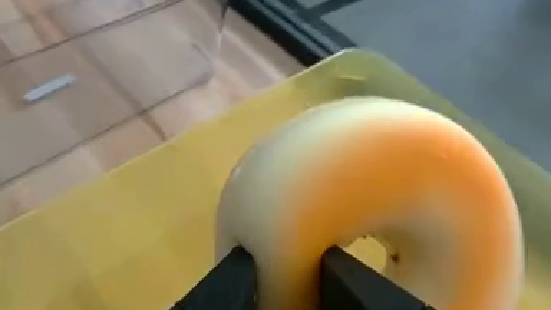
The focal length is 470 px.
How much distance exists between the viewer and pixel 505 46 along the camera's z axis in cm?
212.1

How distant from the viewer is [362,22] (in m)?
2.088

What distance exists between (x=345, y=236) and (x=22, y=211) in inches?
9.01

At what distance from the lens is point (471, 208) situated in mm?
113

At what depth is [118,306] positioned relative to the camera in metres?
0.236

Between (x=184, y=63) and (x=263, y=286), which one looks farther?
(x=184, y=63)

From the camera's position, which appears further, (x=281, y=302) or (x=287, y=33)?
(x=287, y=33)

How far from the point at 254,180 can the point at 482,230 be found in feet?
0.187

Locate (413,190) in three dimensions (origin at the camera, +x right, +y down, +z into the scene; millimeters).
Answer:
(32, 8, 110)

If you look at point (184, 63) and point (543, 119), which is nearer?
point (184, 63)

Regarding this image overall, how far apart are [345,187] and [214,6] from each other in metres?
0.357

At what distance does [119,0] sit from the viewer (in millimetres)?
414

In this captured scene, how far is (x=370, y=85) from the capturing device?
31.1 cm

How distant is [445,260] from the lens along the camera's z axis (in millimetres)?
115

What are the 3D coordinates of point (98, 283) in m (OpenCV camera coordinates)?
(-0.096, 0.069, 0.242)

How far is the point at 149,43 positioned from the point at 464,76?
1.793 meters

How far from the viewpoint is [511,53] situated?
2.094 metres
